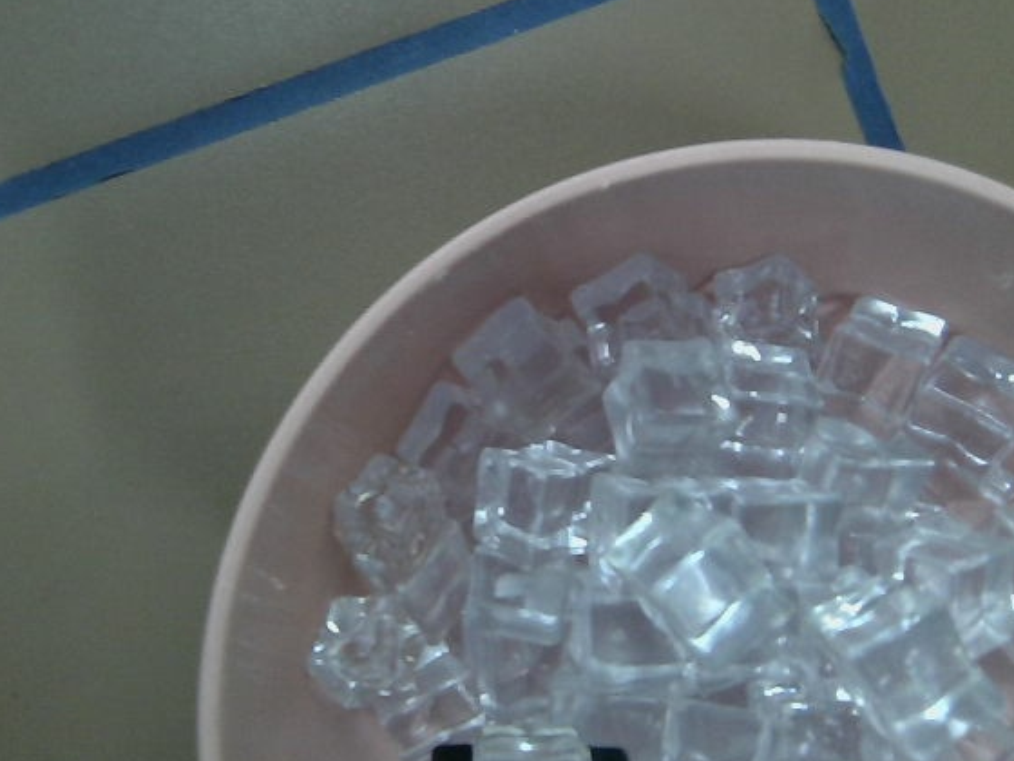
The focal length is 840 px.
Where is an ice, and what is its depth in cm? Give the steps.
Pixel: (765, 301)
Endpoints: (716, 303), (815, 303)
Span in the image = 815 - 716 = 99 px
True span ~ 2.3 cm
Distance from the camera = focal length * true span / span in the image = 840 * 2.3 / 99 = 19.5 cm
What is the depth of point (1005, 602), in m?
0.18
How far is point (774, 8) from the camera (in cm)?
24.2
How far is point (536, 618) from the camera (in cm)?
18.8
